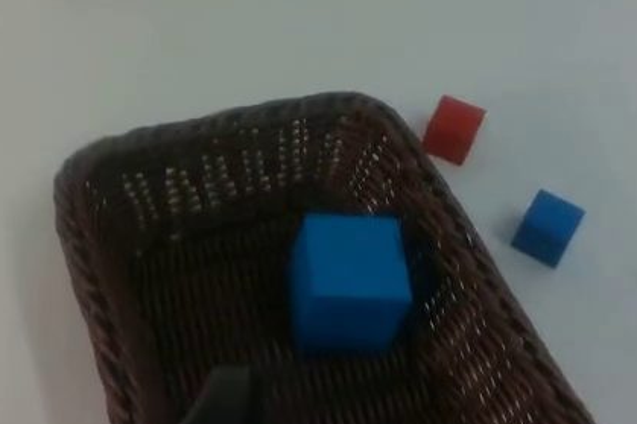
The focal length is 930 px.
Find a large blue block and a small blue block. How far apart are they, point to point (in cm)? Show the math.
Large blue block: at (351, 280), depth ≈ 44.4 cm
Small blue block: at (549, 225), depth ≈ 53.1 cm
Difference in the image plane ≈ 12.0 cm
Depth difference = 53.1 − 44.4 = 8.7 cm
Distance = √(difference in the image plane² + depth difference²) = √(12.0² + 8.7²) = 14.8 cm
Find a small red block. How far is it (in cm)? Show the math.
Position in the image: (453, 129)
Opposite edges: (440, 158), (464, 102)
Apparent span = √((464 − 440)² + (158 − 102)²) = 61 px
Real span ≈ 3.8 cm
Depth = focal length × real span / apparent span = 930 × 3.8 / 61 = 57.9 cm
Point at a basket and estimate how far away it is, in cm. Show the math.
Position in the image: (87, 248)
Opposite edges: (105, 400), (509, 291)
Apparent span = √((509 − 105)² + (400 − 291)²) = 418 px
Real span ≈ 19.3 cm
Depth = focal length × real span / apparent span = 930 × 19.3 / 418 = 42.9 cm
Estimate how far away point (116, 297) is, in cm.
43.2
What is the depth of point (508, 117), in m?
0.63
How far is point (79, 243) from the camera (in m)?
0.44
